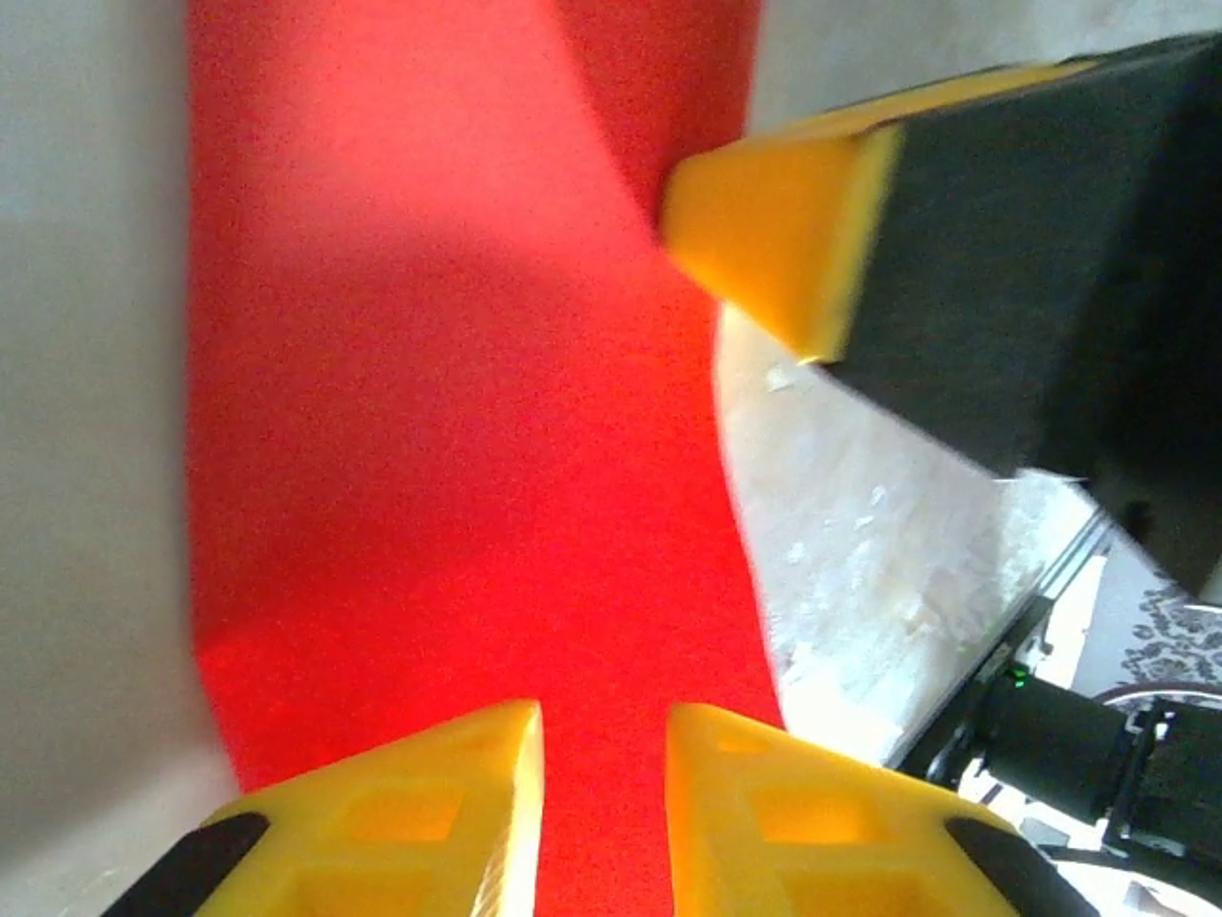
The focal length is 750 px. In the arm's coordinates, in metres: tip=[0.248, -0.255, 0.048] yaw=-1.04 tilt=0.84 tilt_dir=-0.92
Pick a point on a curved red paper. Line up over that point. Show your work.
Curved red paper: at (461, 507)
Spot straight below the gripper: (434, 630)
Gap right in the picture ≈ 0.006 m
Gap up in the picture ≈ 0.018 m
Picture right, in the arm's axes = (cos(yaw), sin(yaw)) = (cos(-1.04), sin(-1.04)) = (0.506, -0.862)
Picture up, in the arm's axes = (-sin(yaw), cos(yaw)) = (0.862, 0.506)
Move = gap right × picture right + gap up × picture up = 0.006 × (0.506, -0.862) + 0.018 × (0.862, 0.506) = (0.019, 0.004) m
New position = tip + move = (0.248, -0.255) + (0.019, 0.004) = (0.267, -0.251) m
Length of the move = √(0.019² + 0.004²) = 0.019 m
Lined up before moving (within 0.02 m)? 0.019 < 0.02, so yes
